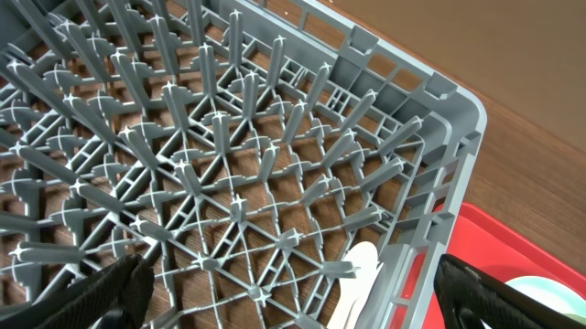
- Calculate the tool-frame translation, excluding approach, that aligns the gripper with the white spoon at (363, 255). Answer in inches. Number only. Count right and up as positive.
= (2.9, -5.6)
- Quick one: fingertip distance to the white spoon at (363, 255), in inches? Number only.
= 9.0
